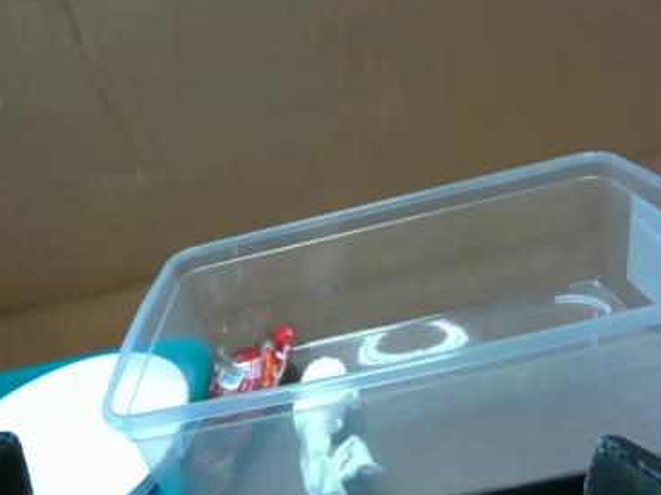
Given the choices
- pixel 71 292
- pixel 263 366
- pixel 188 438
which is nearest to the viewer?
pixel 188 438

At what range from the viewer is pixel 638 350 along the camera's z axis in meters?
0.263

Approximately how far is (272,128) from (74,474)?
0.359 metres

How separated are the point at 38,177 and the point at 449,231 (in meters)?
0.419

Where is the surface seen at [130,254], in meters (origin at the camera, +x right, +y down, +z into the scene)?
(-0.219, 0.008, 0.630)

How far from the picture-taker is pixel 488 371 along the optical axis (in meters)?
0.258

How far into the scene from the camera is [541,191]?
0.417 m

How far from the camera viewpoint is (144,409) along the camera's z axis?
0.979ft

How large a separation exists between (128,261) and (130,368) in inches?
13.73

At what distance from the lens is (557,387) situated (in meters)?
0.269

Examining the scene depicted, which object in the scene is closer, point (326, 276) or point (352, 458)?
point (352, 458)

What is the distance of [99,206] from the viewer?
603 mm

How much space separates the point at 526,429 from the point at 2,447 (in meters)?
0.250

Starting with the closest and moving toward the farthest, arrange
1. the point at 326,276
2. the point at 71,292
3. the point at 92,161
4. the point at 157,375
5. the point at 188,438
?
the point at 188,438, the point at 157,375, the point at 326,276, the point at 92,161, the point at 71,292

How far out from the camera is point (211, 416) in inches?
10.28

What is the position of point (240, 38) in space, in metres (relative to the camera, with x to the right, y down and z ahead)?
(-0.085, -0.196, 0.545)

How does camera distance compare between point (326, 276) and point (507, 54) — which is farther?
point (507, 54)

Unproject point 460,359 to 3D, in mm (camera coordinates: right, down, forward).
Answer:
(56, 48, 254)

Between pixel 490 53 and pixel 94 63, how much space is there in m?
0.379

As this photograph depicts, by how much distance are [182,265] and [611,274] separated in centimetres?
30.3

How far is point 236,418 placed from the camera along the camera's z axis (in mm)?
266

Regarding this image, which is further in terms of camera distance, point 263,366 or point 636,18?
point 636,18

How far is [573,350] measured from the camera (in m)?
0.256
